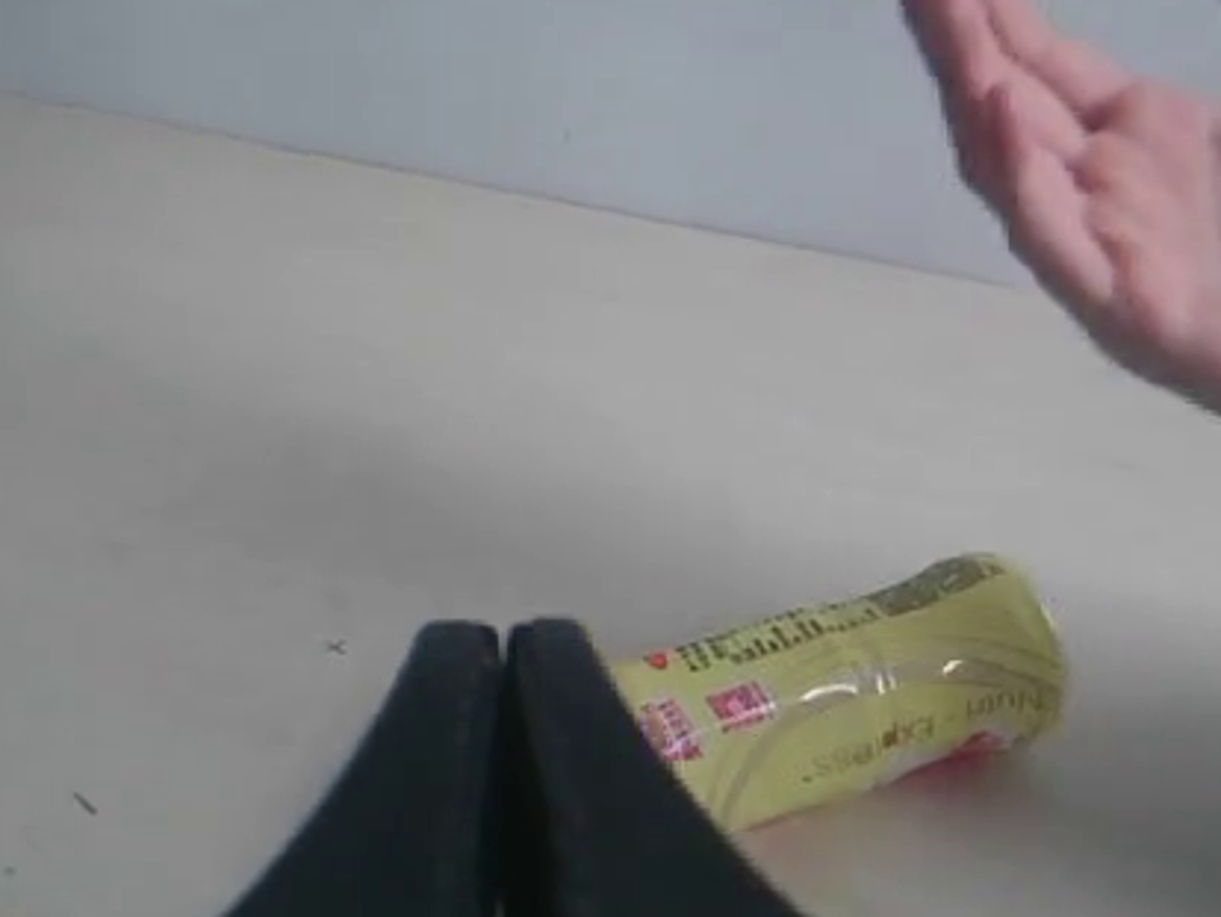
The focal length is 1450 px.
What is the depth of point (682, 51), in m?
0.800
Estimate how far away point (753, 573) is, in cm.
59.0
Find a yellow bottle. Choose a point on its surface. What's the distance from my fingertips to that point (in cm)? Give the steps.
Where the fingertips would meet: pixel (486, 710), depth ≈ 12.0 cm
Yellow bottle: pixel (850, 723), depth ≈ 45.7 cm
Forward = object depth - fingertip depth = 45.7 - 12.0 = 33.7 cm
Right of the fingertips ≈ 11.2 cm
Down from the fingertips ≈ 9.3 cm
Distance = sqrt(forward^2 + right^2 + down^2) = sqrt(33.7^2 + 11.2^2 + 9.3^2) = 36.7 cm
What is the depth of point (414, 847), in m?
0.082
